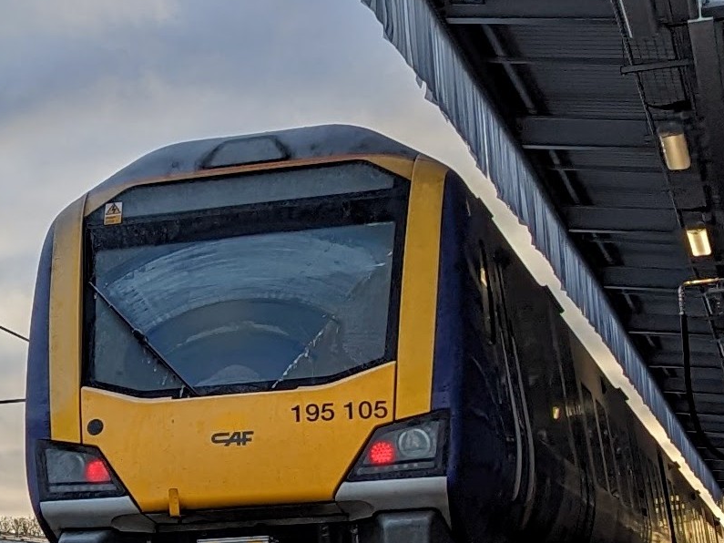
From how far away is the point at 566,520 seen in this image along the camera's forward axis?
536 inches

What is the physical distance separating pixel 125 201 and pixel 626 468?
25.2 ft

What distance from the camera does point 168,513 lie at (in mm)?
10712

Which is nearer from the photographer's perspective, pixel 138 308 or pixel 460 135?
pixel 138 308

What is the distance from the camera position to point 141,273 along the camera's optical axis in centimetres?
1129

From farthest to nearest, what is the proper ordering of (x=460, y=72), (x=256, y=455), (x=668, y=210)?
(x=668, y=210) > (x=460, y=72) > (x=256, y=455)

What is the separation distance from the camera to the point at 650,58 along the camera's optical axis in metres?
12.8

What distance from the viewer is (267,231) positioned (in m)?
11.2

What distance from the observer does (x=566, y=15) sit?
13936mm

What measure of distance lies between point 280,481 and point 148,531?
79 cm

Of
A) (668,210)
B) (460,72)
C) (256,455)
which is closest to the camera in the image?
(256,455)

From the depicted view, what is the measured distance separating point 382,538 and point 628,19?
2.92 m

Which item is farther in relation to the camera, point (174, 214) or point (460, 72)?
point (460, 72)

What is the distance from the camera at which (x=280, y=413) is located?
34.8ft

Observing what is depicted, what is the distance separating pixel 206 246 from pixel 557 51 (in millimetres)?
4409

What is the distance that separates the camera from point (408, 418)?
1057 cm

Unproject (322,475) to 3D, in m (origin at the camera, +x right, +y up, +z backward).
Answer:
(-0.18, -0.95, -10.51)

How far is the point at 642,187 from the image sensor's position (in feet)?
62.5

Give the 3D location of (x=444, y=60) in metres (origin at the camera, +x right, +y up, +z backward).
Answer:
(0.51, 1.31, -14.06)

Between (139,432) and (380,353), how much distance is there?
1.22 m

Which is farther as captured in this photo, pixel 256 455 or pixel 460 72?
pixel 460 72

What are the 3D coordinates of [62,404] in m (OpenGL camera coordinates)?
(-1.47, -0.65, -11.01)

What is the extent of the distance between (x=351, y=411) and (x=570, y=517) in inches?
139
